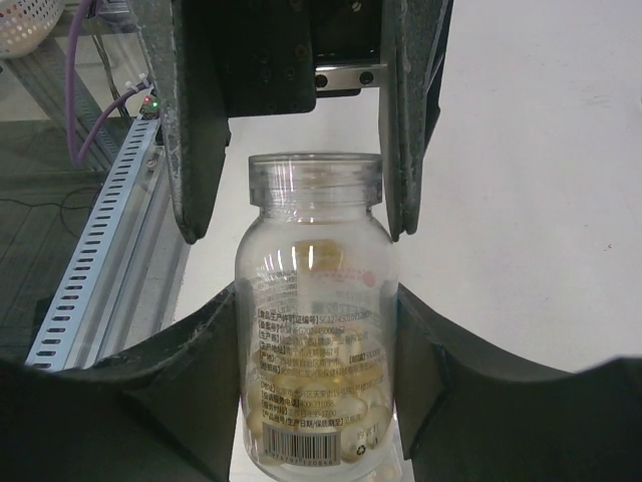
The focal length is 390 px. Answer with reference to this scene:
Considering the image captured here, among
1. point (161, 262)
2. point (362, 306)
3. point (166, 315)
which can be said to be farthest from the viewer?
point (161, 262)

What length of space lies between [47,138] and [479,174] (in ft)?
3.640

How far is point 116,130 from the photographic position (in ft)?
3.149

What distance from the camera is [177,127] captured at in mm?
113

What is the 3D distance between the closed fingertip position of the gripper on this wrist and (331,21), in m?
0.111

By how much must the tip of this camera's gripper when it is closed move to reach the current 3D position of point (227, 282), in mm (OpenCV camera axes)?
(-90, 19, 224)

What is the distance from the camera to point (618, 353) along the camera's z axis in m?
0.312

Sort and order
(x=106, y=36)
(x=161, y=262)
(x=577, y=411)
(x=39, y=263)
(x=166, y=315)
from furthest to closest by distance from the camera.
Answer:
(x=39, y=263) > (x=106, y=36) > (x=161, y=262) > (x=166, y=315) > (x=577, y=411)

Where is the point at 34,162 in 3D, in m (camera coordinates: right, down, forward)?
(-0.735, -0.208, 0.985)

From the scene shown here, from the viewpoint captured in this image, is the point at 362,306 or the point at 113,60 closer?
the point at 362,306

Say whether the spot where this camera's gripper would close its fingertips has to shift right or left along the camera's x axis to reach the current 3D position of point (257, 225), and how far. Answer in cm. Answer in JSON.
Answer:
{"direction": "left", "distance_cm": 1.8}

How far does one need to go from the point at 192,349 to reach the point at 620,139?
533mm

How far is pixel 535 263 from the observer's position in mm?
362

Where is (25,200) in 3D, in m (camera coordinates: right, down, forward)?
(-0.706, -0.103, 0.918)

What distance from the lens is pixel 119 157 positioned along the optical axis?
1.607 feet

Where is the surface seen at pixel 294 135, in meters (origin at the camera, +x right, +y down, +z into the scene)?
(-0.035, -0.134, 0.481)

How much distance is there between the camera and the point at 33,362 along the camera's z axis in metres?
0.345

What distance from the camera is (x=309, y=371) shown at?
105mm

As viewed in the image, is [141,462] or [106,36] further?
[106,36]

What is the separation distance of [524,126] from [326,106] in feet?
0.797

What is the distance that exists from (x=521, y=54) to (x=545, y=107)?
11.8cm

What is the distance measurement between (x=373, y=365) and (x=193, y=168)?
7.8cm

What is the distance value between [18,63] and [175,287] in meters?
0.681

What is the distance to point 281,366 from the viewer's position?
106 millimetres

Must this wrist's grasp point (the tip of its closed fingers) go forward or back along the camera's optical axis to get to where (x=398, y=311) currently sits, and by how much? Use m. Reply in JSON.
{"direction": "back", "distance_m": 0.027}

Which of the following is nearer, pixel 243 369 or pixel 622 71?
pixel 243 369

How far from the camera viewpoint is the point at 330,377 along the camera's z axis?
0.105 meters
